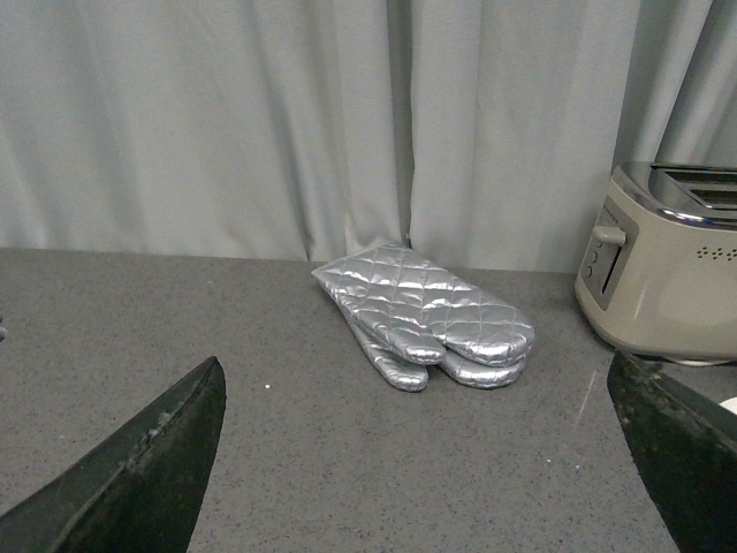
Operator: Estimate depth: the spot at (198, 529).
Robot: Approximately 35.1cm.
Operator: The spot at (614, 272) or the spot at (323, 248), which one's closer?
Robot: The spot at (614, 272).
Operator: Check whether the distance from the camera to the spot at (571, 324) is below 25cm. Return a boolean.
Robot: False
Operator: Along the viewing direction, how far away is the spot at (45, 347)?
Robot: Approximately 52.3cm.
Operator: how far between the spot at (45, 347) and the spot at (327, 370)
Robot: Approximately 32.7cm.
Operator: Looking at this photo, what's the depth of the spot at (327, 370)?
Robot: Approximately 50.6cm.
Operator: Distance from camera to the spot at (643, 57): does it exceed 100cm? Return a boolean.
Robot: False
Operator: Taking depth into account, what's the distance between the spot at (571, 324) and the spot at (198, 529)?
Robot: Approximately 47.9cm.
